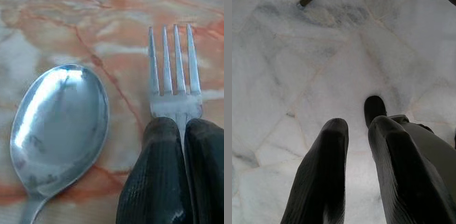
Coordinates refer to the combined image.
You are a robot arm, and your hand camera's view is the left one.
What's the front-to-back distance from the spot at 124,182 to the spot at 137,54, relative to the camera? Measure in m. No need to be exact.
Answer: 0.05 m
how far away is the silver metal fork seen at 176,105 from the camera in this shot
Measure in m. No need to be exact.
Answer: 0.13 m
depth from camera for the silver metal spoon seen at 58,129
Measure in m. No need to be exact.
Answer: 0.11 m
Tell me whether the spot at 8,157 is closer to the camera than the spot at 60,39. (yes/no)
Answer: Yes
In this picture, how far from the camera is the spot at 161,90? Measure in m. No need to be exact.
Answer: 0.14 m
